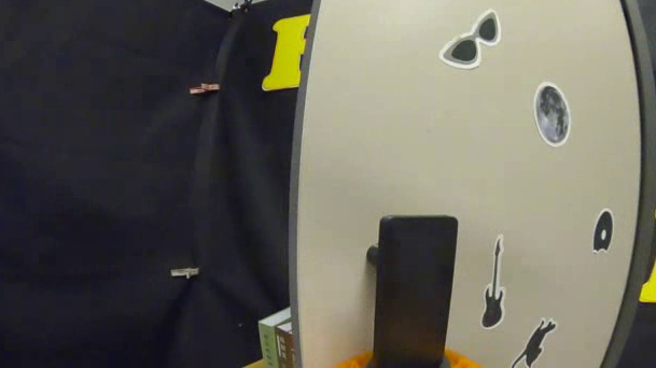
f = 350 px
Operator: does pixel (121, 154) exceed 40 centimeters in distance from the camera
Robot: Yep.
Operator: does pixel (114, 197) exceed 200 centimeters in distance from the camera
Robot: Nope.
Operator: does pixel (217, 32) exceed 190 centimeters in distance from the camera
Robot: Nope.
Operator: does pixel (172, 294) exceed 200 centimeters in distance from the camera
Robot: Nope.
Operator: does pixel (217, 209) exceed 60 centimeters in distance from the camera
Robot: Yep.
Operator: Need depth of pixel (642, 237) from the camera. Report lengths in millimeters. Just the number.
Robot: 253
